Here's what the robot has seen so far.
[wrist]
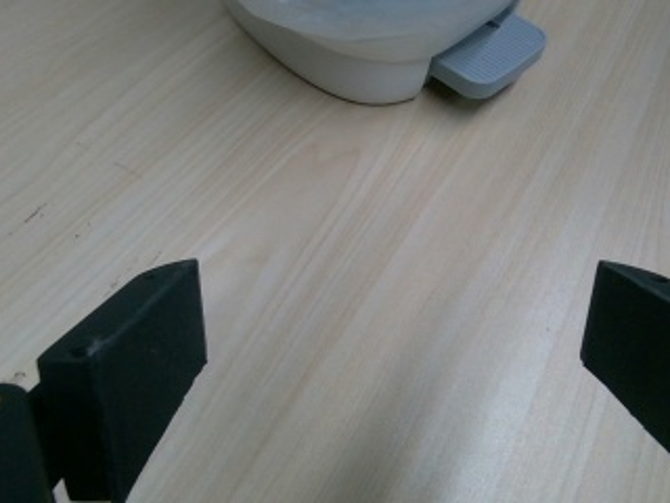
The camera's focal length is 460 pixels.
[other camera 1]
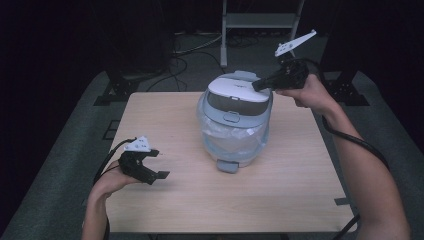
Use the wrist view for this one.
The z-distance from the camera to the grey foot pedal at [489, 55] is 24.5 centimeters.
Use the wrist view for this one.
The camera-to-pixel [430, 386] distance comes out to 18.6 centimeters.
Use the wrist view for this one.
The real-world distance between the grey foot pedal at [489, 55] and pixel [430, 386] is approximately 18.0 centimeters.
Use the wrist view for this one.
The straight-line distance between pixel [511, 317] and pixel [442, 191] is 7.3 centimeters.
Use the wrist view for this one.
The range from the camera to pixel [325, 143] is 24.7 centimeters.
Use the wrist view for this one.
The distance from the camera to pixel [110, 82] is 26.4 centimeters.
